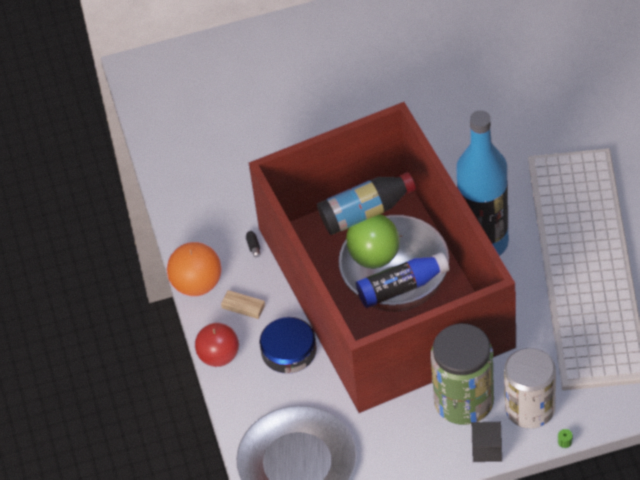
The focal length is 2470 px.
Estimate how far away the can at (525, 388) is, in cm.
355.7
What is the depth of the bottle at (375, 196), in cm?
378.1
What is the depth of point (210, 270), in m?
3.742
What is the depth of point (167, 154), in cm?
396.0
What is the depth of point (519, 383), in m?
3.526
